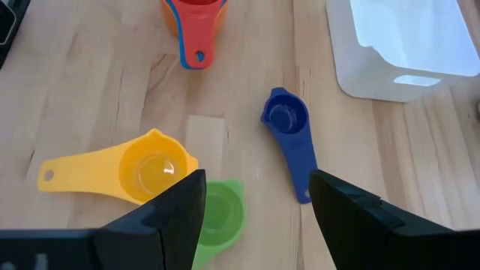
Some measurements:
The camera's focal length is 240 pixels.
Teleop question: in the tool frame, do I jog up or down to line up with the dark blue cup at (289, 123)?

down

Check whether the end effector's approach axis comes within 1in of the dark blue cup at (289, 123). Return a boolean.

false

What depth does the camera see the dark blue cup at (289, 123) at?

11.6in

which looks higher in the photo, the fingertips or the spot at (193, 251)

the fingertips

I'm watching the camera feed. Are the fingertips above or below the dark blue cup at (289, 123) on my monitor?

below

